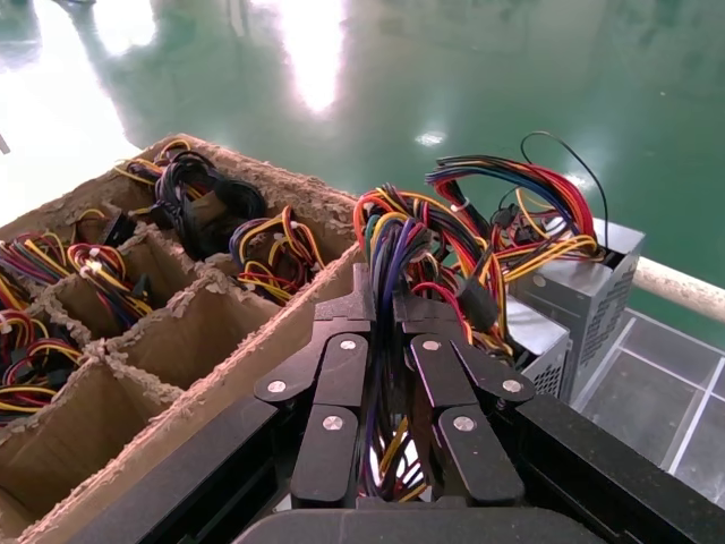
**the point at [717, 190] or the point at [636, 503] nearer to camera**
point at [636, 503]

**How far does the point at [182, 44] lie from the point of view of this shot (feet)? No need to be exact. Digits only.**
10

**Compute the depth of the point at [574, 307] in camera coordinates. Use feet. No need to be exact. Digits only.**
1

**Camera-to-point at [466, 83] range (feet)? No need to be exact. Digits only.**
8

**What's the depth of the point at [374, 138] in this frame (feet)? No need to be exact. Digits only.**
7

